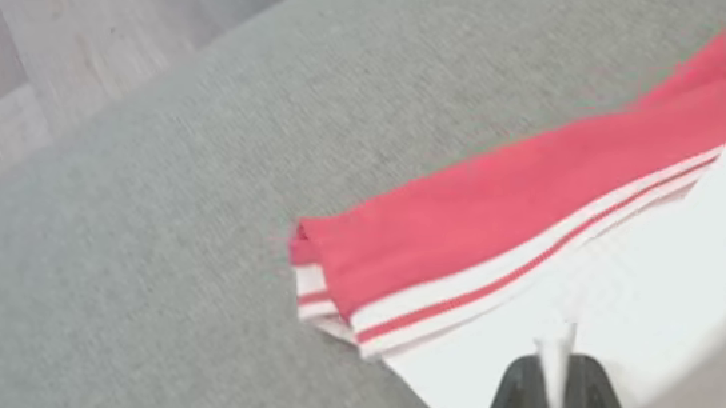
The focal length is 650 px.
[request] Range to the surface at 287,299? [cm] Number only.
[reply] 23.9
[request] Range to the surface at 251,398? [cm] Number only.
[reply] 22.0
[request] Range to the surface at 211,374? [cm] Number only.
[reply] 23.2
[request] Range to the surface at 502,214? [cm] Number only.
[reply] 19.6
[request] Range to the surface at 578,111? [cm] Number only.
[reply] 24.2
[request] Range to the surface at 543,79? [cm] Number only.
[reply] 25.9
